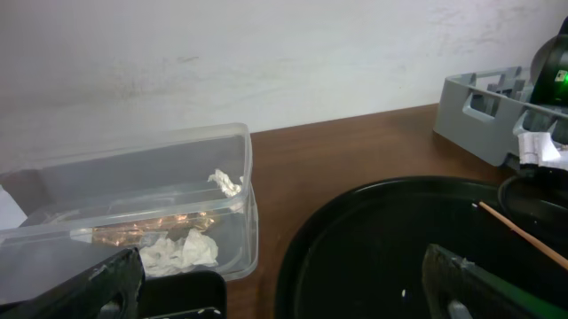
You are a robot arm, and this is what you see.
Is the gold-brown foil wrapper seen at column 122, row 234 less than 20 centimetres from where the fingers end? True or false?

False.

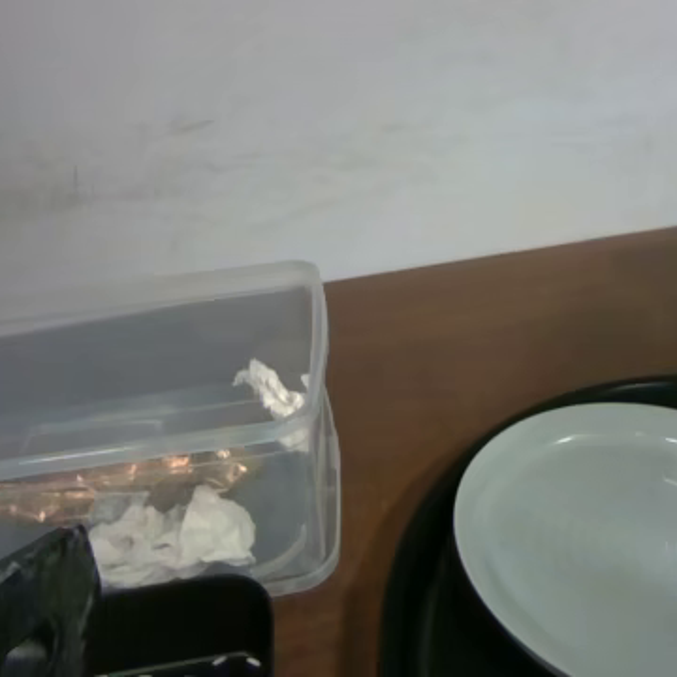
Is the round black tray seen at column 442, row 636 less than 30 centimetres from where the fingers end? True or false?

True.

